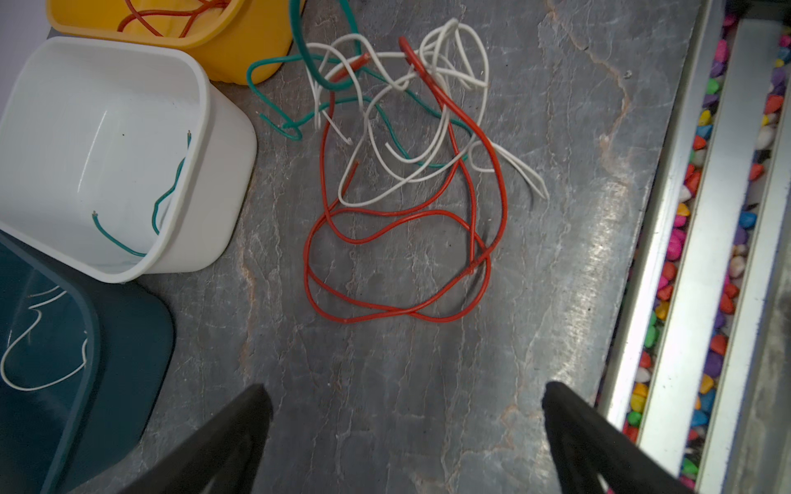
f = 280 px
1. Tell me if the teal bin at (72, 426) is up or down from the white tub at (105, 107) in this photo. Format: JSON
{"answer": "down"}
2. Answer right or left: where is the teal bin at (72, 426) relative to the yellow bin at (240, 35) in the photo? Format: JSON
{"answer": "left"}
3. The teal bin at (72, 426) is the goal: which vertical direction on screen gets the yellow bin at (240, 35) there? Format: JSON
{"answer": "down"}
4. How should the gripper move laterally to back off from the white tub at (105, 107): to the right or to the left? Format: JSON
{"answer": "right"}
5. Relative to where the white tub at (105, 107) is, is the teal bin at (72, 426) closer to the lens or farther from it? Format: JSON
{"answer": "closer"}
